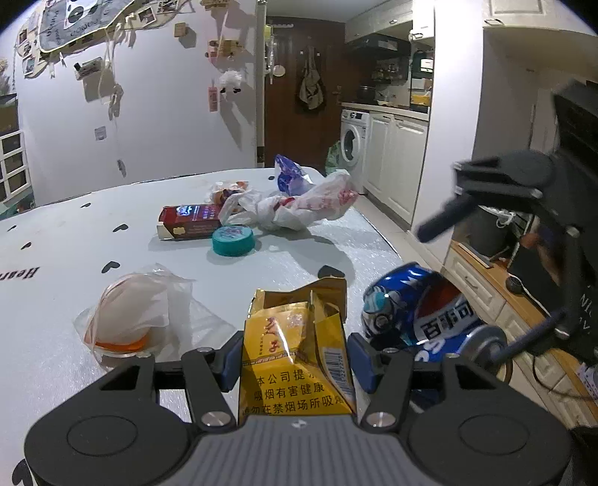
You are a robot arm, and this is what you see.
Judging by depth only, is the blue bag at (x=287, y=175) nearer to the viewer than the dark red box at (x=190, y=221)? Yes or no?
No
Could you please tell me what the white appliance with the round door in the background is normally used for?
It is a washing machine, normally used for washing clothes.
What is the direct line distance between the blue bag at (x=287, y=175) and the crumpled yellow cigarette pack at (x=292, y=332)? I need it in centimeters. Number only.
35.7
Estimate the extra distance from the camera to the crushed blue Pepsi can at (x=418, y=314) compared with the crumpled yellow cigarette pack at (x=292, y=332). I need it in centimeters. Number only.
5.4
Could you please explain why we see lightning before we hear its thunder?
Light travels through air much faster than sound does.
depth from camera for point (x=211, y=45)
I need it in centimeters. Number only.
75.7
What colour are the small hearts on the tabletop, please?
Black.
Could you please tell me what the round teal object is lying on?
It is lying on the white table.
